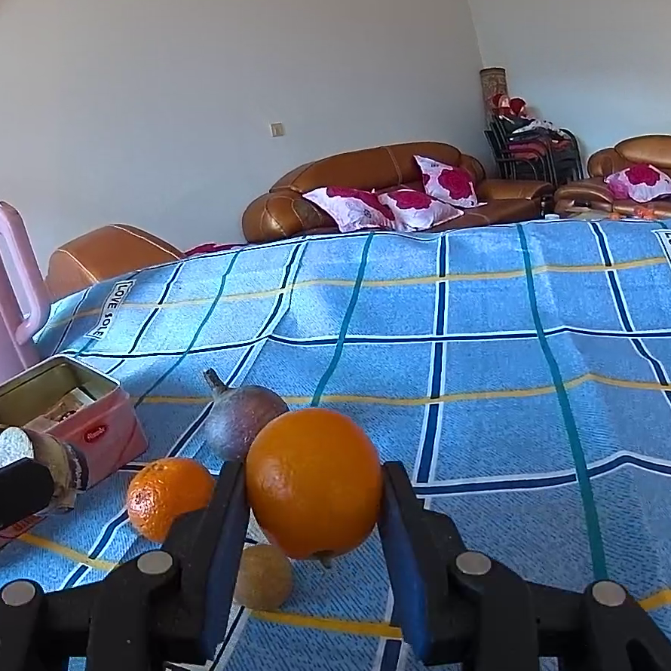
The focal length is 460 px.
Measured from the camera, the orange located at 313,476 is 4.0 in away.
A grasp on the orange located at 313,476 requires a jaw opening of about 1.3 in.
